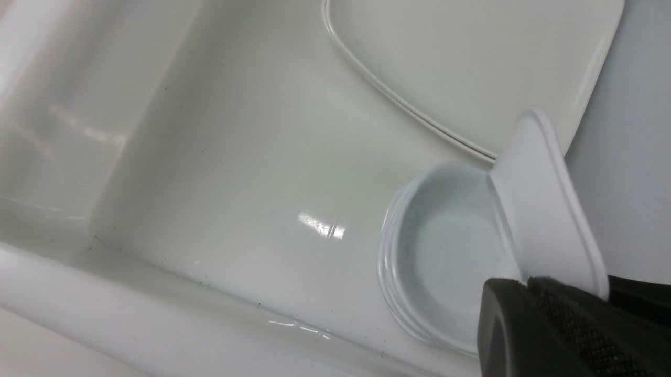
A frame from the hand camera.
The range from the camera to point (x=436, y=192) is 35.0 centimetres.
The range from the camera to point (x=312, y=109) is 38.6 centimetres.
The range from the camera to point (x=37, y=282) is 18.2 centimetres.
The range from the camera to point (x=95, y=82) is 34.0 centimetres.
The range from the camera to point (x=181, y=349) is 19.0 centimetres.
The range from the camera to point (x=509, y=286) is 10.9 centimetres.
